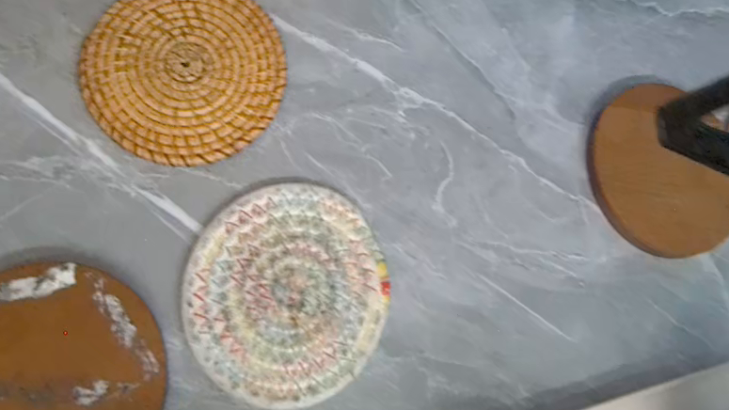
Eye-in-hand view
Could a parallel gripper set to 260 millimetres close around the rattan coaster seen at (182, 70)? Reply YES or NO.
YES.

